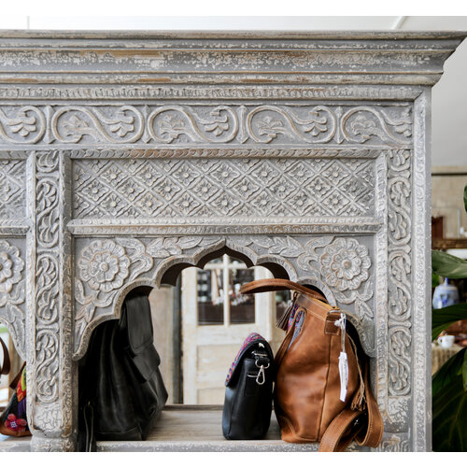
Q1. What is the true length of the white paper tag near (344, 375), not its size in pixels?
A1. 10 centimeters.

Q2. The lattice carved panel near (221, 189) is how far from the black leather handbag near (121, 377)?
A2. 48 centimeters.

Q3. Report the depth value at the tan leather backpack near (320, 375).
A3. 128 centimeters.

